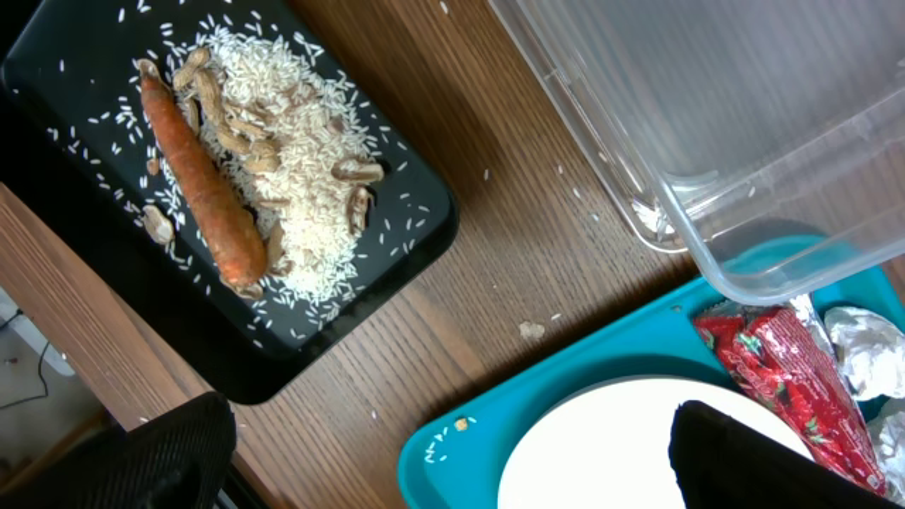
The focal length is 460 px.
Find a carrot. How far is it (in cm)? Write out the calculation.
Position in the image: (224, 219)
Edges: (148, 60), (253, 281)
Size in pixels = √((253 - 148)² + (281 - 60)²) = 245 px
True size ≈ 13.7 cm
Depth = focal length × true size / size in pixels = 460 × 13.7 / 245 = 25.7 cm
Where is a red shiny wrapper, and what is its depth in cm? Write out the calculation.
Position in the image: (761, 344)
Edges: (779, 414), (835, 369)
Size in pixels = √((835 - 779)² + (414 - 369)²) = 72 px
True size ≈ 3.6 cm
Depth = focal length × true size / size in pixels = 460 × 3.6 / 72 = 23.0 cm
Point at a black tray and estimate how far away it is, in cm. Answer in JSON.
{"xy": [246, 359], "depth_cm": 29.8}
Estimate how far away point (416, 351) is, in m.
0.294
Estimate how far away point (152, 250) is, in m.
0.292
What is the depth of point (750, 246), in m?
0.238
